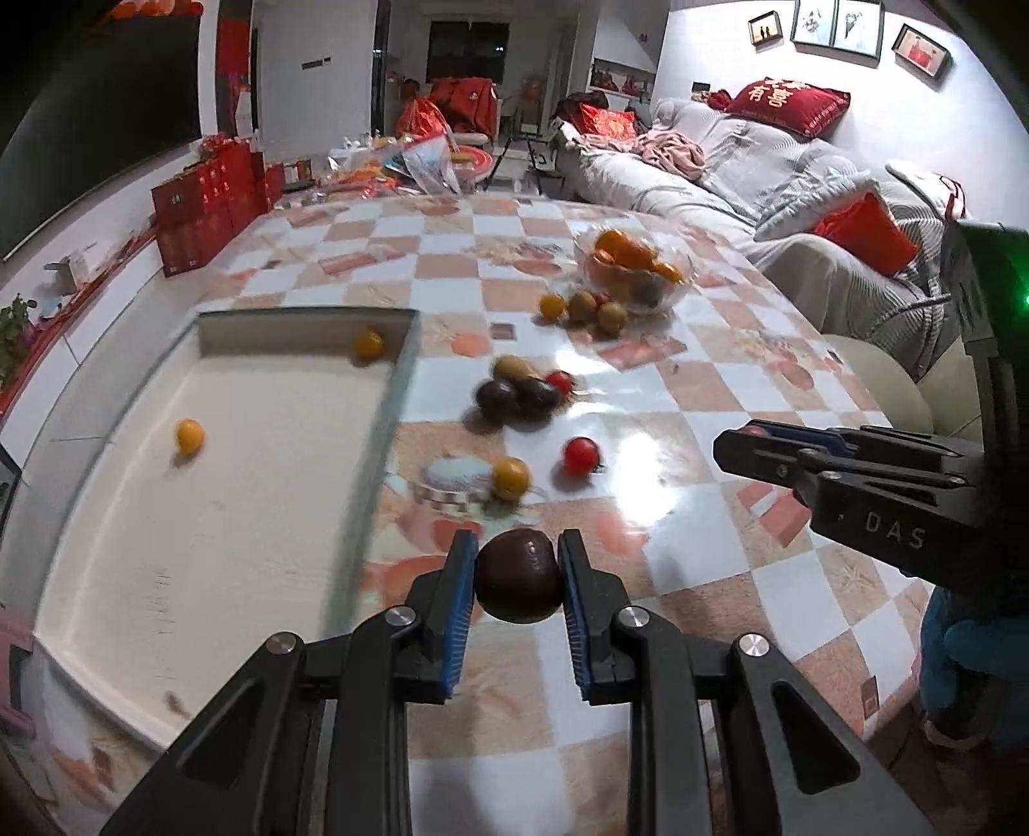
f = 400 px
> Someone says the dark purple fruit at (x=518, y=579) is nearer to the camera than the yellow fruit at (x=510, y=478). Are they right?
Yes.
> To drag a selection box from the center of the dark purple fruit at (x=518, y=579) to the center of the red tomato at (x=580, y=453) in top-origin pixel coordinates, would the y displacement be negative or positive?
Negative.
